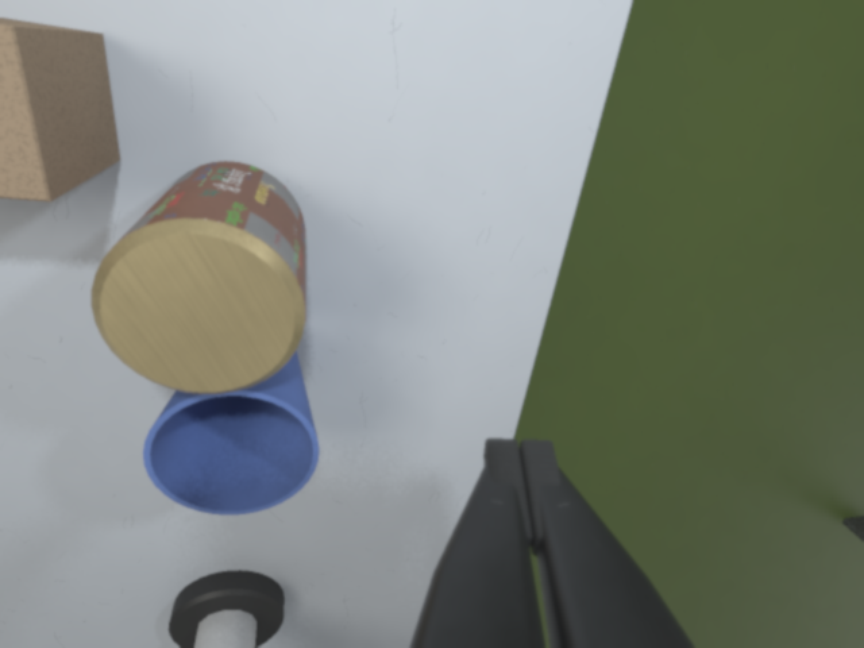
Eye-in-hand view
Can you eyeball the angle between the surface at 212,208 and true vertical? Roughly 0 deg.
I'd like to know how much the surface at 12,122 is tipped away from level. Roughly 0 deg.
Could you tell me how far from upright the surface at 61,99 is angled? Roughly 0 deg.
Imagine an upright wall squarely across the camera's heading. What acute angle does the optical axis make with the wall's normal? Roughly 58 deg.
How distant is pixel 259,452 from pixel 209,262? Roughly 15.1 centimeters.
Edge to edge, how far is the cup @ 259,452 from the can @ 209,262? Roughly 0.9 centimeters.
